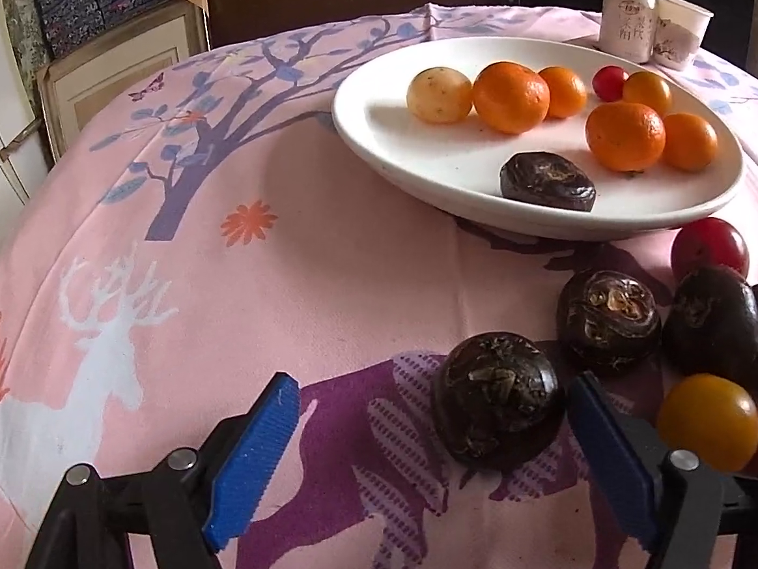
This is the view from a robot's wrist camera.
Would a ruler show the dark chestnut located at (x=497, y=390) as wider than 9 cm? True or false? false
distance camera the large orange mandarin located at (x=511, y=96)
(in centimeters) 20.7
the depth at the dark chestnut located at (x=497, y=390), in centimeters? 10.5
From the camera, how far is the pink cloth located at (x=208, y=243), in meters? 0.186
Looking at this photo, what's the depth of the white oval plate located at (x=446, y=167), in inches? 8.2
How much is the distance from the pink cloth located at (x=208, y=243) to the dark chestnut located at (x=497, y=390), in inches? 6.5
